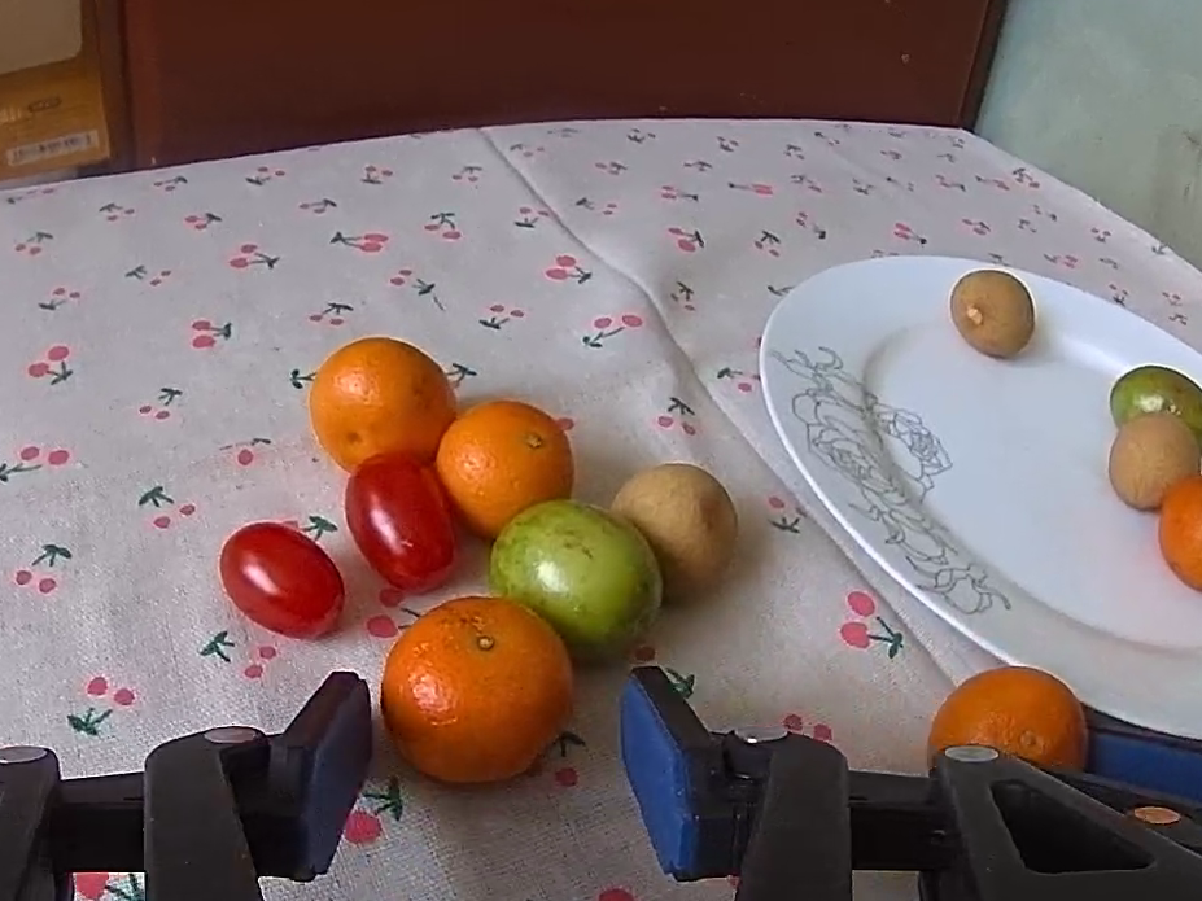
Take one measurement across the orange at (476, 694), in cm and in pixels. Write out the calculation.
Real span ≈ 3.1 cm
Edge pixels: (476, 596), (476, 782)
Apparent span = 782 − 596 = 186 px
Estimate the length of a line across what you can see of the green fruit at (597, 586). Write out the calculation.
Real span ≈ 3.2 cm
Edge pixels: (513, 519), (648, 626)
Apparent span = √((648 − 513)² + (626 − 519)²) = 172 px
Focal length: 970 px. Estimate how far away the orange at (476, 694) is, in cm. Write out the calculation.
Distance from the camera = focal length × real span / apparent span = 970 × 3.1 / 186 = 16.2 cm
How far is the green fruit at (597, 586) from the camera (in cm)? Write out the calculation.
Distance from the camera = focal length × real span / apparent span = 970 × 3.2 / 172 = 18.0 cm
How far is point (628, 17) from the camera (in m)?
0.393
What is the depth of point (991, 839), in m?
0.073
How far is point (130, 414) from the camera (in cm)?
23.1
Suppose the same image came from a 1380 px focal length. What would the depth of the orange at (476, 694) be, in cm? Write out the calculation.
Distance from the camera = focal length × real span / apparent span = 1380 × 3.1 / 186 = 23.0 cm
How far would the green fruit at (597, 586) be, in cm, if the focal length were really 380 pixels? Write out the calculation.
Distance from the camera = focal length × real span / apparent span = 380 × 3.2 / 172 = 7.1 cm
